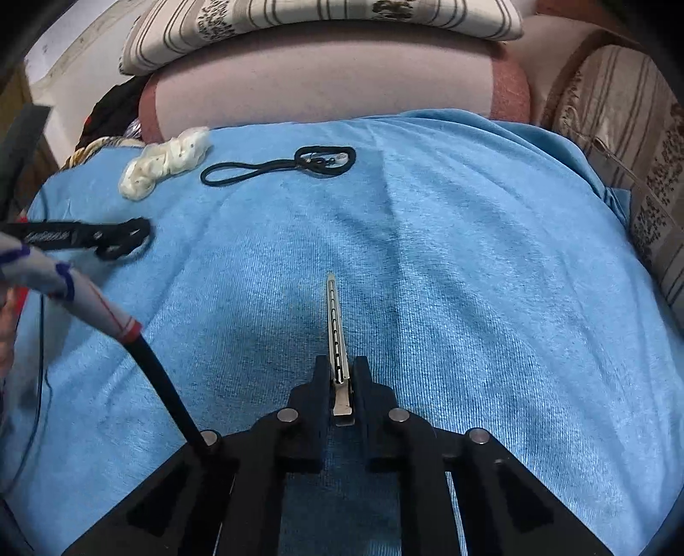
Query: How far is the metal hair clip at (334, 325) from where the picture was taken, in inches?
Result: 4.9
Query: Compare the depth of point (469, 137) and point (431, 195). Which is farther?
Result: point (469, 137)
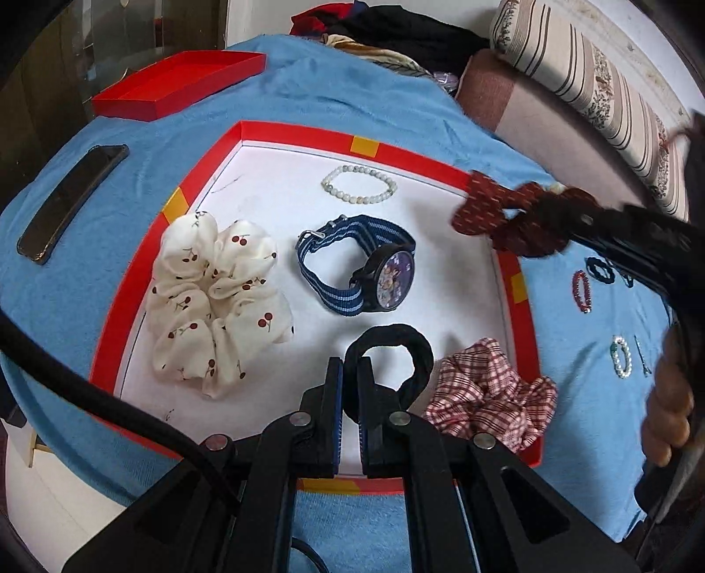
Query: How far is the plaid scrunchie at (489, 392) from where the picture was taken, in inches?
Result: 5.1
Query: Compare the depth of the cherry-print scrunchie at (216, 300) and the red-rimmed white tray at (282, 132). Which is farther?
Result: red-rimmed white tray
